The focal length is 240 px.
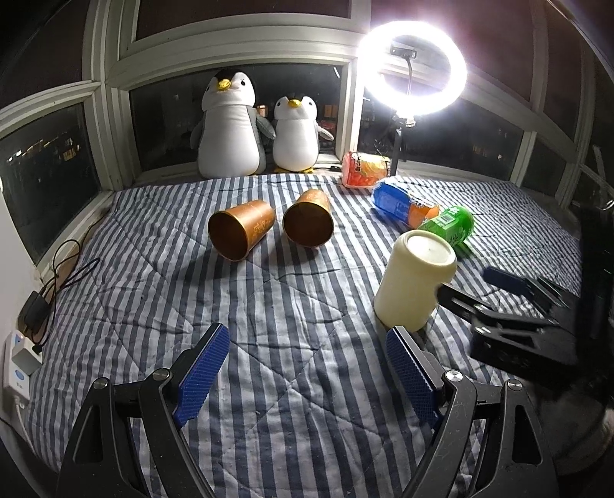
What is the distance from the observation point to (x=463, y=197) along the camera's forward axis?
21.38 inches

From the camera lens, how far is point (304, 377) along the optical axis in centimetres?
20.2

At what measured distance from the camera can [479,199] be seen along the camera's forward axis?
1.793 feet

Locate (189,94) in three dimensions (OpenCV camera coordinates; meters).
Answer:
(-0.331, -0.467, 0.475)

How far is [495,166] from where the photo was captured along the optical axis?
0.73 m

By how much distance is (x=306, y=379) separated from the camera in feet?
0.66

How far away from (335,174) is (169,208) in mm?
423

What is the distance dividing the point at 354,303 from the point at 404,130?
543mm

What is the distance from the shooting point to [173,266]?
30.1cm

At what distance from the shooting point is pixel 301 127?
0.51 meters

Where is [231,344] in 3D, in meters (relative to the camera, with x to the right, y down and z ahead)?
(-0.078, 0.086, 0.223)

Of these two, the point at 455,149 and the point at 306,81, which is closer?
the point at 306,81

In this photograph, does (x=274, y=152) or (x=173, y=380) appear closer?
(x=173, y=380)

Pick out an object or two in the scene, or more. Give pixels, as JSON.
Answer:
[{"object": "power strip", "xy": [18, 382]}, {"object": "ring light", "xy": [416, 69]}]

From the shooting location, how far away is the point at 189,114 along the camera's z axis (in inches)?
20.41

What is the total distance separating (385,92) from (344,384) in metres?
0.61

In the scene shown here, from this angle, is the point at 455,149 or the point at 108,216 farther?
the point at 455,149

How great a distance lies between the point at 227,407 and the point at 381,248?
11.88 inches
